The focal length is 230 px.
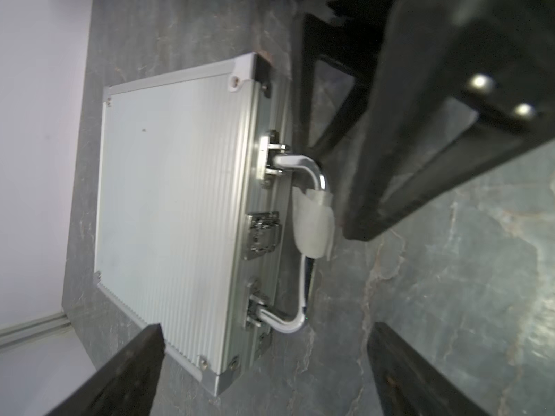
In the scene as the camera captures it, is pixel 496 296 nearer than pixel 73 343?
Yes

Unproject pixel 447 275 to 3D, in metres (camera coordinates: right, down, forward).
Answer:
(0.097, 0.036, 0.142)

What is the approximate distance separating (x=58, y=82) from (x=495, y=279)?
0.660 metres

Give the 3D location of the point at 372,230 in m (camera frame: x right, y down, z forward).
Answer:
(0.041, 0.009, 0.106)

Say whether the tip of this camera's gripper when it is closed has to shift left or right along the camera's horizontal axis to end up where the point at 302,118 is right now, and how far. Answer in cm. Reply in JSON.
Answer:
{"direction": "right", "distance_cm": 2.0}

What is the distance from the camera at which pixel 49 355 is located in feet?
1.567

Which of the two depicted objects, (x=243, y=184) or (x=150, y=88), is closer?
(x=243, y=184)

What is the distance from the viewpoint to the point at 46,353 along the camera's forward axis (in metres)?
0.480

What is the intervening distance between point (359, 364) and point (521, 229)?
0.120 metres

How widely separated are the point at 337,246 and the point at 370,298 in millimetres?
38

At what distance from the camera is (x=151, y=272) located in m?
0.190

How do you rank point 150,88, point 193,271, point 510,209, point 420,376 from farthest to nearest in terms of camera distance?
1. point 150,88
2. point 193,271
3. point 510,209
4. point 420,376

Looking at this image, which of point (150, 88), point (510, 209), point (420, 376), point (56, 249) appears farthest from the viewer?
point (56, 249)

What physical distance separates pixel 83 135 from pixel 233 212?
47.6cm

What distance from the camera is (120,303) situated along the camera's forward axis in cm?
21.9

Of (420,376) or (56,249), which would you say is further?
(56,249)

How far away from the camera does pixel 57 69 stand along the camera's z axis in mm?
410

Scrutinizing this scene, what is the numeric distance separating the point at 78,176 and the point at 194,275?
1.491 feet

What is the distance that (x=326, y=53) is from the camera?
12.1 centimetres

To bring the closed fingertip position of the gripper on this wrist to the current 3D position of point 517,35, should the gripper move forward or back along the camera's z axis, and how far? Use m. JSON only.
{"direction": "back", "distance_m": 0.043}

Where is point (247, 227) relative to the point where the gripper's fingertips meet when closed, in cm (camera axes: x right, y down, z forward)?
(-1.3, -3.8, 5.2)

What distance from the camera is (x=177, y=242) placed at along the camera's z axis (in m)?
0.172

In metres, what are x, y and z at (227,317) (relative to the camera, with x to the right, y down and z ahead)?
(-0.032, 0.065, 0.148)

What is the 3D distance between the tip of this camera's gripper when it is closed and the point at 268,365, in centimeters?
13.6

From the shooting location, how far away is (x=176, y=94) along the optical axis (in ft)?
0.562

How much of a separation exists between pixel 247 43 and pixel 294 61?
12.4 centimetres

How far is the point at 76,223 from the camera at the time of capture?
1.488 ft
